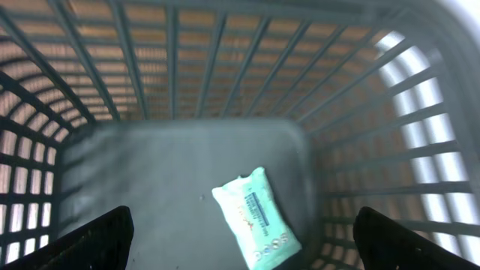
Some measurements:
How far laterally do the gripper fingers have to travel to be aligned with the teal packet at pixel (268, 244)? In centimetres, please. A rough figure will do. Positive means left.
-4
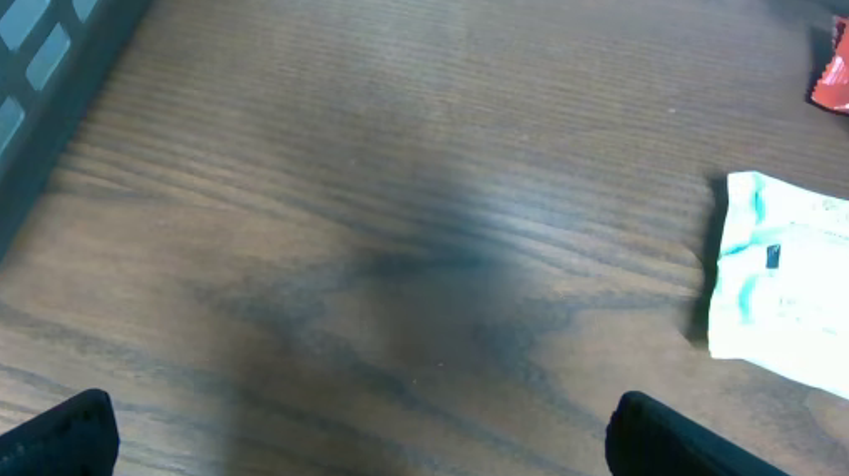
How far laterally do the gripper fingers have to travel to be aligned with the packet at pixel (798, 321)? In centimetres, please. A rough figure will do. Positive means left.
-17
